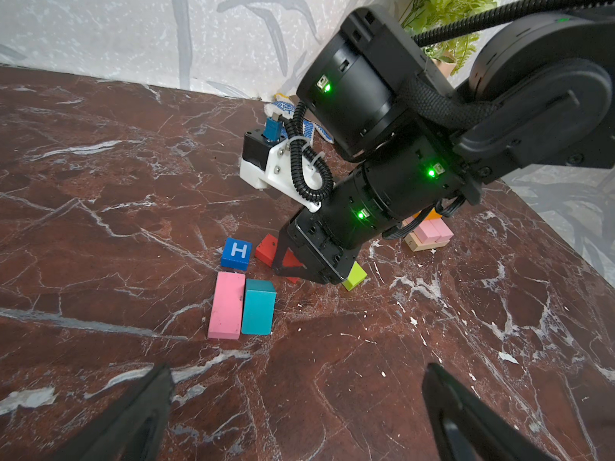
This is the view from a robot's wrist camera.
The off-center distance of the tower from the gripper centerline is 0.204 meters right.
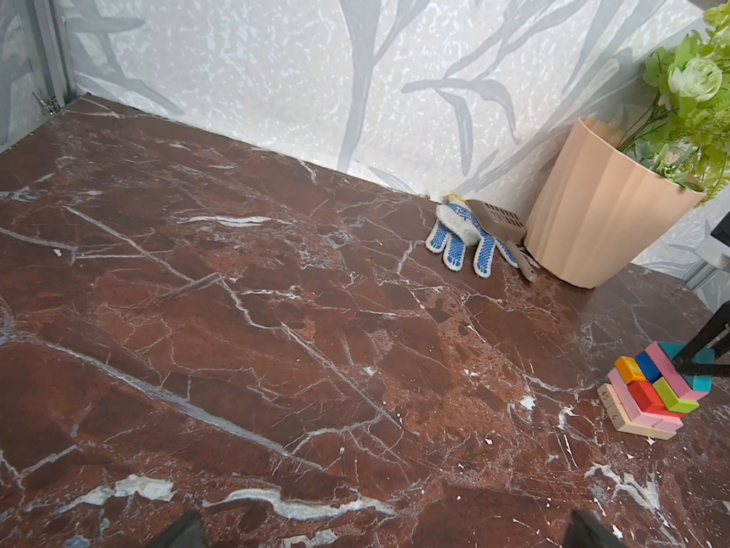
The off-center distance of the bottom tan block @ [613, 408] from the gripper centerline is 0.260 meters right.
